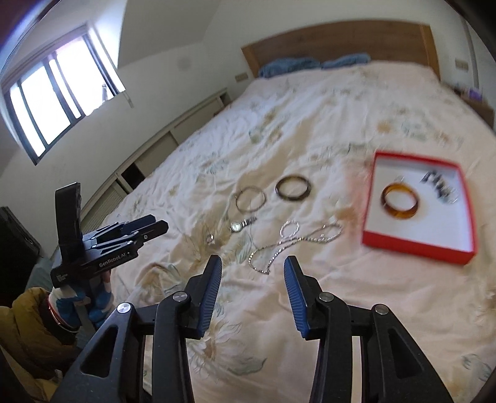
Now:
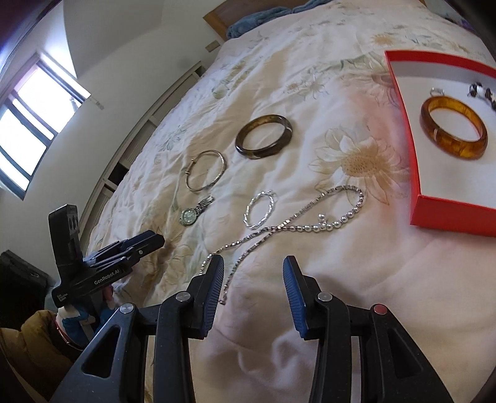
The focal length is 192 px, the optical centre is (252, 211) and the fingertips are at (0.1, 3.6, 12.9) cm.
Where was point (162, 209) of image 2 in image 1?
[213, 217]
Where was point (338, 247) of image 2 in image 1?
[328, 250]
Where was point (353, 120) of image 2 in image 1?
[345, 192]
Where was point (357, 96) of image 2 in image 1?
[351, 177]
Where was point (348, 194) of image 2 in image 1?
[335, 228]
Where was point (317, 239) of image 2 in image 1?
[319, 245]
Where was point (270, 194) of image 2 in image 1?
[296, 222]
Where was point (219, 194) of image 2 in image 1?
[262, 217]
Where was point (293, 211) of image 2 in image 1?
[309, 232]
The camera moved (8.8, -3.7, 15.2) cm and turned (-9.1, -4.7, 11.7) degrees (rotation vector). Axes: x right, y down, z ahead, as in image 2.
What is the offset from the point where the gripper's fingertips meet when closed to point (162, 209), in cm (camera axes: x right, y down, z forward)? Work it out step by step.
In image 1: (213, 217)
Lens distortion: too large to triangulate
Depth ≈ 27.7 cm
Right of the camera ≈ -14.1 cm
Down from the camera ≈ -0.4 cm
From the fingertips = (right, down, depth) - fingertips = (-14.1, -0.4, 27.7) - (0.1, 3.6, 12.9) = (-14.2, -4.0, 14.8) cm
Would closing now pinch that exact spot? no
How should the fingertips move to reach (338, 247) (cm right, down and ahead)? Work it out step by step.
In image 1: (328, 250)
Lens distortion: small
With the camera's turn undone = (328, 250) rotated by (9.1, 4.7, -11.7) degrees = (349, 202)
Shift in y = 202 - 247 = -45 px
Pixels from centre = 202 - 211 = -9 px
Depth = (focal length · move down - pixels from centre · move ahead) / shift = (192 · (-3.7) - (-9) · 15.2) / (-45) = (-710.4 - (-136.8)) / (-45) = -573.6 / (-45) = 12.7 cm
Right of the camera ≈ 6.2 cm
Down from the camera ≈ 2.6 cm
From the fingertips = (right, down, depth) - fingertips = (6.2, 2.6, 12.7) - (0.1, 3.6, 12.9) = (6.1, -1.0, -0.2) cm
Would closing now pinch that exact spot? no
